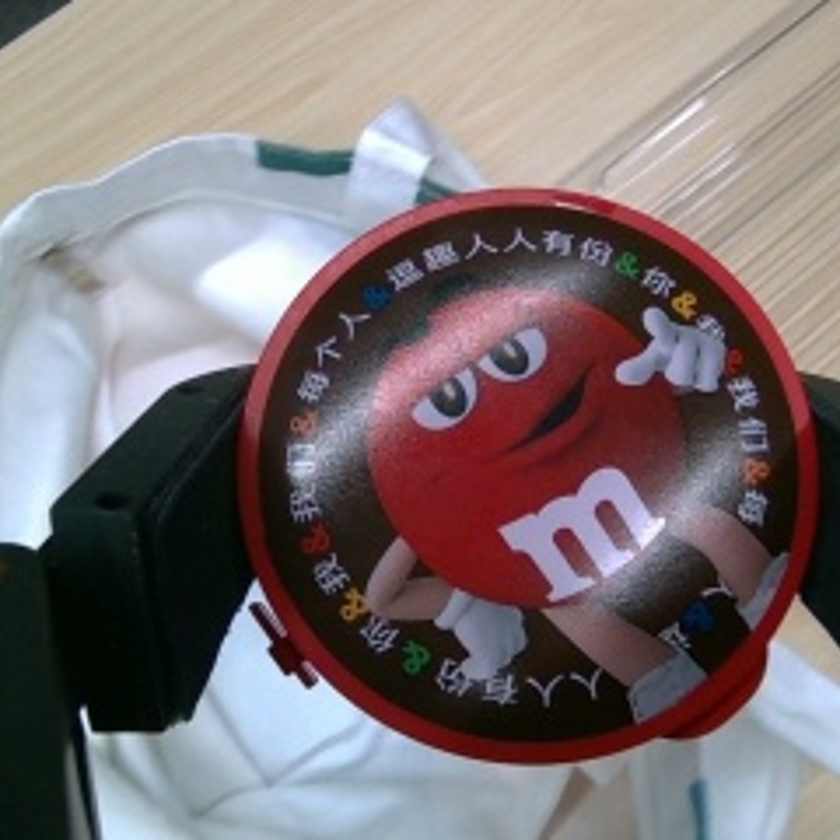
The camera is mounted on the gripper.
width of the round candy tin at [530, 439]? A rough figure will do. 6 cm
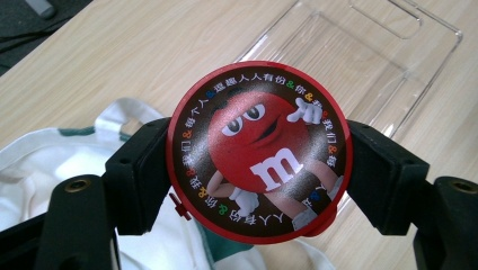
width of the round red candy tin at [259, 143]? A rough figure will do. 6 cm
